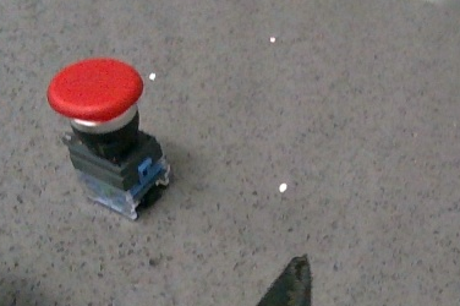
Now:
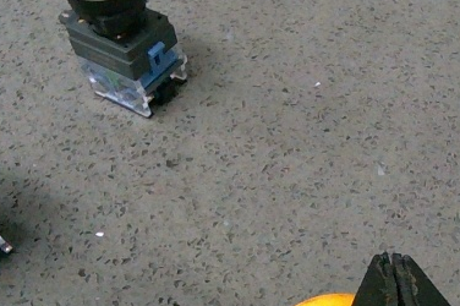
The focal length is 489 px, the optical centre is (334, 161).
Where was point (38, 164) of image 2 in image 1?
[35, 265]
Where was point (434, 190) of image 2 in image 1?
[381, 283]
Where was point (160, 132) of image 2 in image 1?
[145, 233]
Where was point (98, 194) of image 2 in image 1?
[88, 291]
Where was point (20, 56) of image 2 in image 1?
[20, 163]
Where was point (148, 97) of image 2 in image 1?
[135, 203]
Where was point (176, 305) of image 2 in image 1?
out of view
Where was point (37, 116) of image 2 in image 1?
[35, 219]
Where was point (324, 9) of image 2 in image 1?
[291, 116]
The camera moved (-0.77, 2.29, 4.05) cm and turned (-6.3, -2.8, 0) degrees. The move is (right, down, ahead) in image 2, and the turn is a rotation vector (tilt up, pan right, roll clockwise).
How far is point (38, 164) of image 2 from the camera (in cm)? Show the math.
Match in image 1: (35, 265)
Lens distortion: small
Without the rotation = (35, 265) rotated by (6.3, 2.8, 0) degrees = (72, 208)
Shift in y = 208 − 164 = 44 px
Pixels from centre = 208 − 161 = 47 px
Depth = (focal length × move down − pixels from centre × move ahead) ÷ shift = (489 × 2.29 − 47 × 4.05) ÷ 44 = (1119.81 − 190.35) ÷ 44 = 929.46 ÷ 44 = 21.1 cm
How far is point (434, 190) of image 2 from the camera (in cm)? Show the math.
Match in image 1: (381, 283)
Lens distortion: small
Without the rotation = (381, 283) rotated by (6.3, 2.8, 0) degrees = (404, 228)
Shift in y = 228 − 190 = 38 px
Pixels from centre = 228 − 161 = 67 px
Depth = (focal length × move down − pixels from centre × move ahead) ÷ shift = (489 × 2.29 − 67 × 4.05) ÷ 38 = (1119.81 − 271.35) ÷ 38 = 848.46 ÷ 38 = 22.3 cm
